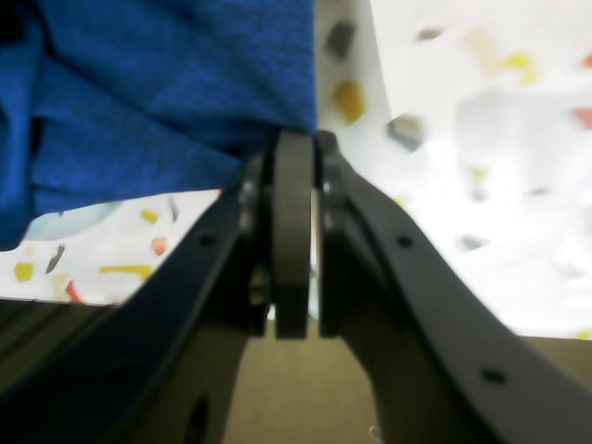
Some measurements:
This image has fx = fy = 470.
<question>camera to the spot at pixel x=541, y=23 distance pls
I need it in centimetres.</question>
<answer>roughly 13.5 centimetres</answer>
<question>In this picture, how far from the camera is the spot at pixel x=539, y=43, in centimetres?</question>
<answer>roughly 13.8 centimetres</answer>
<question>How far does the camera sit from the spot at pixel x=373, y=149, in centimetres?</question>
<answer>roughly 16.9 centimetres</answer>
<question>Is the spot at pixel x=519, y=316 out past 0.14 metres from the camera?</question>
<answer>yes</answer>
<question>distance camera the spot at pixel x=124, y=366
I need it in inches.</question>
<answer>roughly 2.3 inches</answer>
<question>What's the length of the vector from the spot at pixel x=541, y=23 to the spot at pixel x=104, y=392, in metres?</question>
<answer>roughly 0.146 metres</answer>
